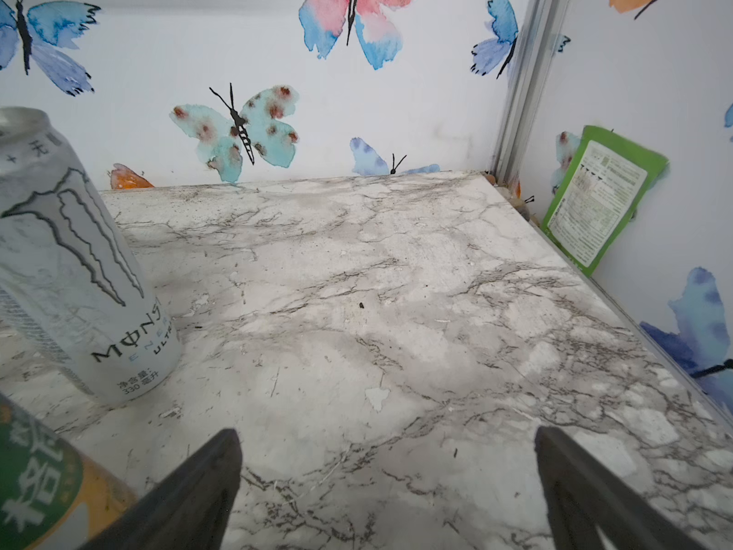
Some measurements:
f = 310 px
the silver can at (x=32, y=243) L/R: left
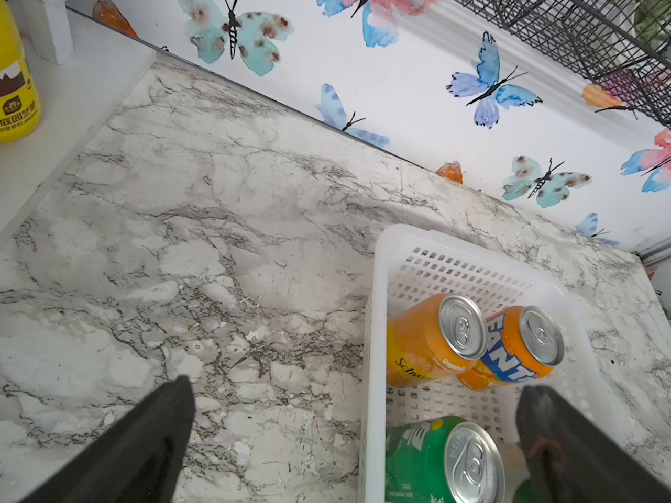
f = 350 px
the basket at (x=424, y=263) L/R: right
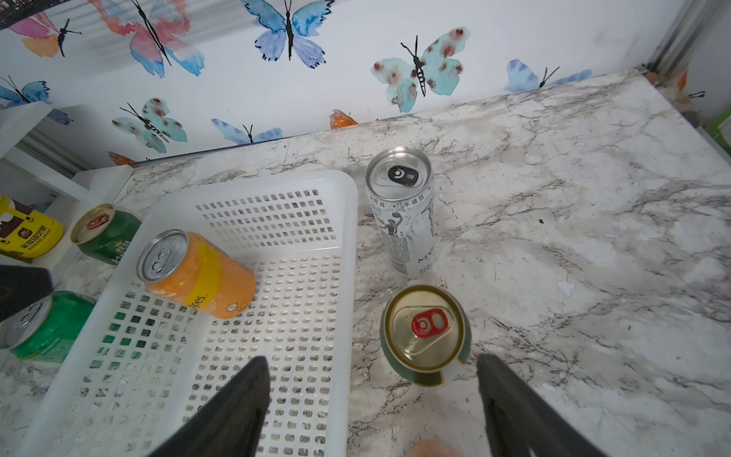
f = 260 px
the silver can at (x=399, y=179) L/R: right
